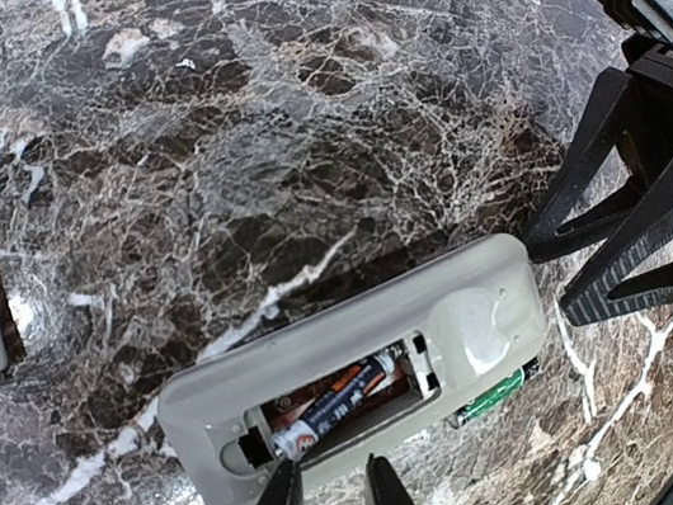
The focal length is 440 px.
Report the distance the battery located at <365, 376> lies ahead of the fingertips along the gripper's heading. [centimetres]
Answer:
Estimated 3.0 cm.
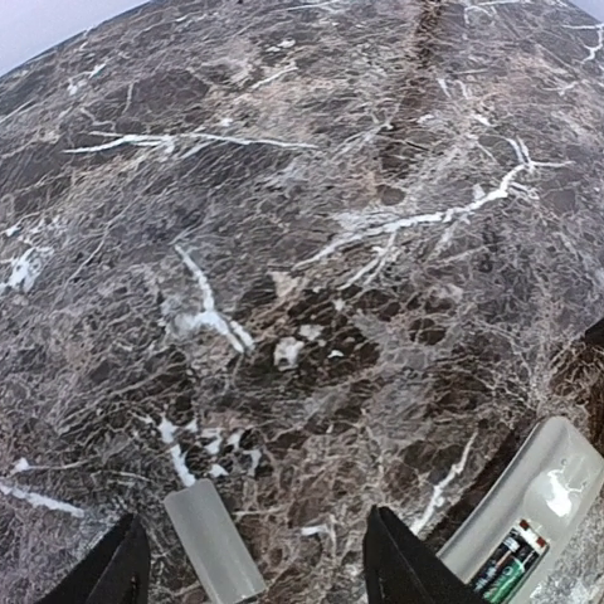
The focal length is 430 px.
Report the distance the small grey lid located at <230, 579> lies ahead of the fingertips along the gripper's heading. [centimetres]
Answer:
Estimated 3.1 cm.
